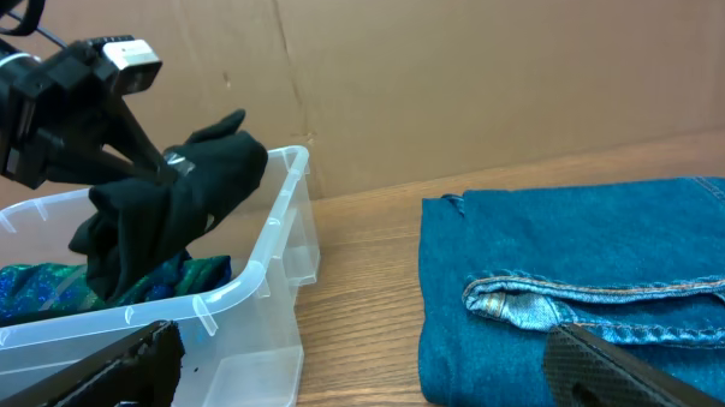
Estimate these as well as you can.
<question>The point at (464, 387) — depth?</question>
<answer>25.1 centimeters.</answer>
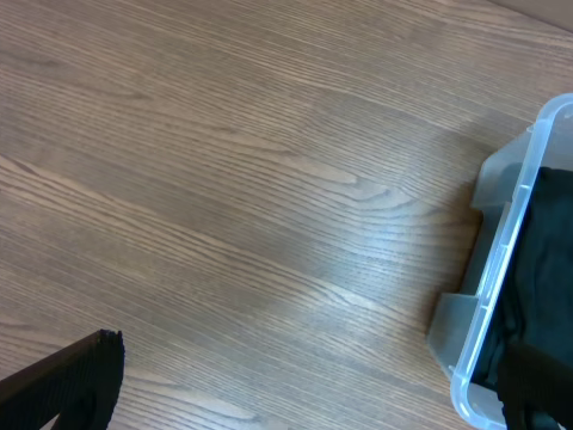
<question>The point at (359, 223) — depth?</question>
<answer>43.3 centimeters.</answer>
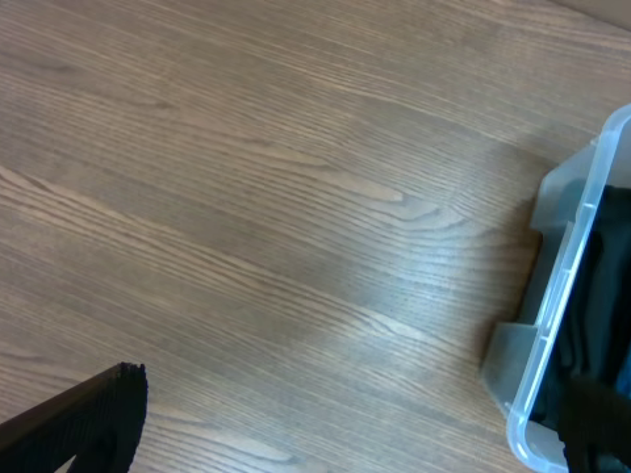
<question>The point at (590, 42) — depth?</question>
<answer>43.1 centimeters.</answer>
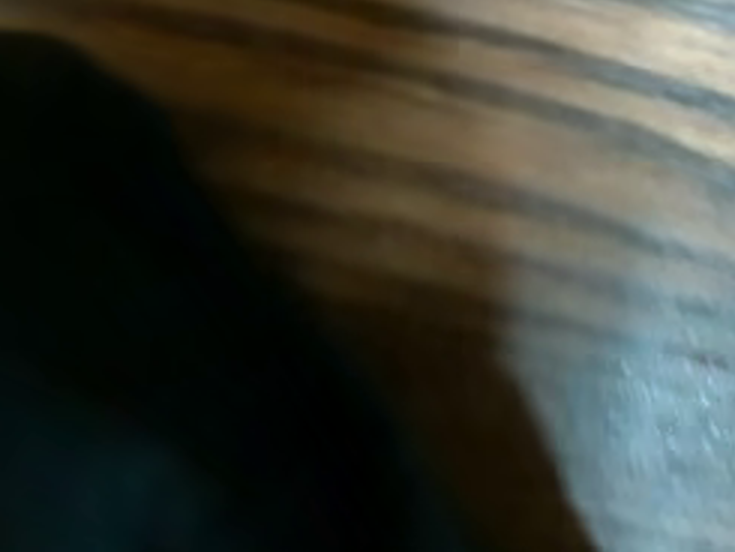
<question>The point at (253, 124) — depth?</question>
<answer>9.7 centimeters.</answer>
